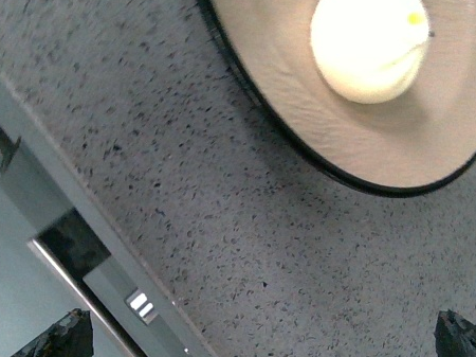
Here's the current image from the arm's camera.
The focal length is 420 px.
Relative to the jaws, the side-to-side position of the brown plate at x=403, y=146 is 81 millimetres right.
